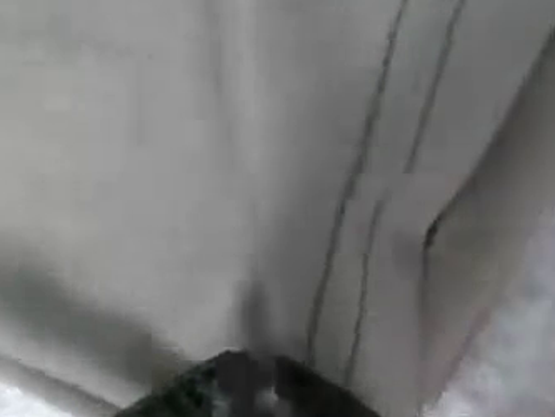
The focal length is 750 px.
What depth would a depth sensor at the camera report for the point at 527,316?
121 mm.
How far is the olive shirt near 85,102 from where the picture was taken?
116 mm.
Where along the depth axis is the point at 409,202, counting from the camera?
112 mm.
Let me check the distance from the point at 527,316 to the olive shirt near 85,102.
78 mm.
